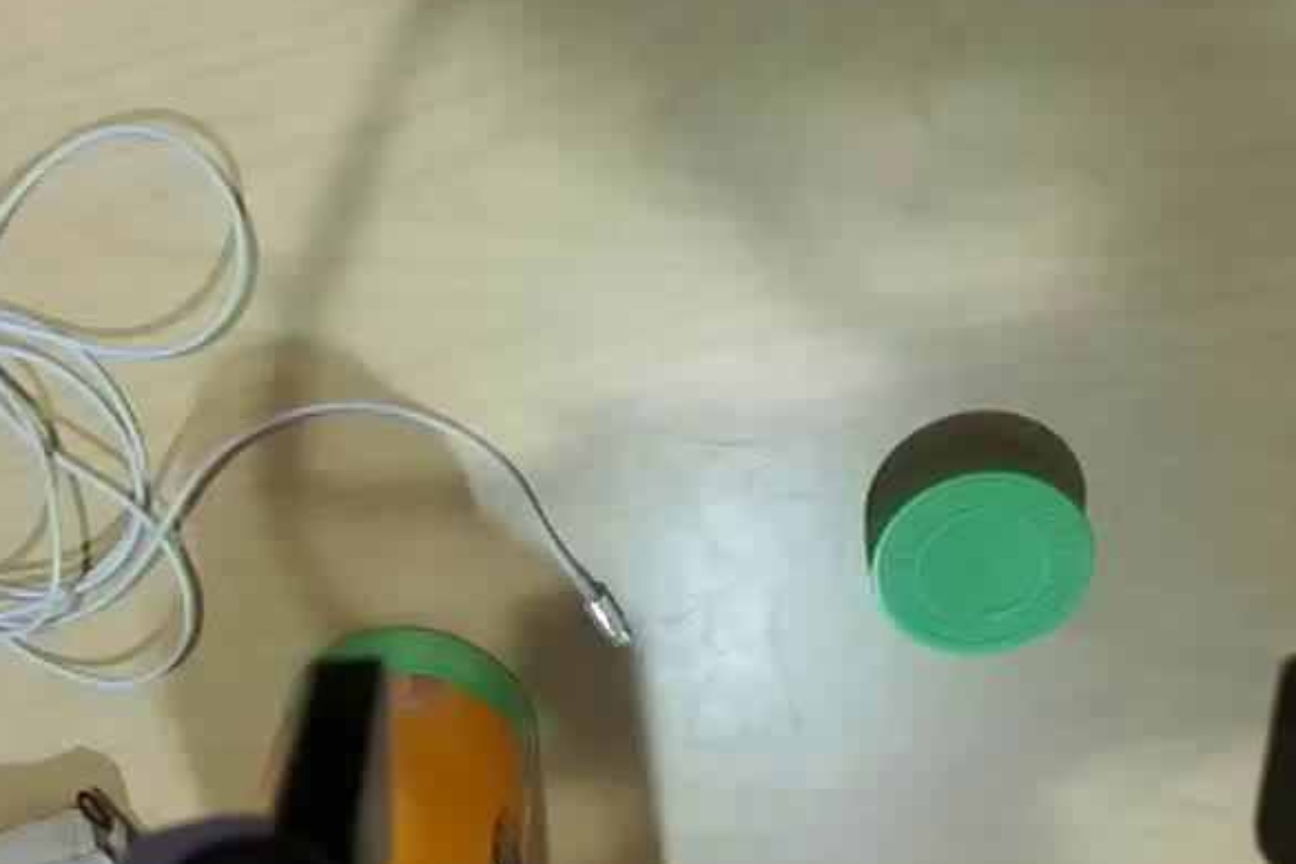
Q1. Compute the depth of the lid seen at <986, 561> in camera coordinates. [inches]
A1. 20.3 in

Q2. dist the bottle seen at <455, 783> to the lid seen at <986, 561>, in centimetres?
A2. 18.2 cm

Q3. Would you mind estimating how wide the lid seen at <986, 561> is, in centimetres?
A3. 6.9 cm

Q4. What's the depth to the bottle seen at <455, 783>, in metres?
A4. 0.503 m

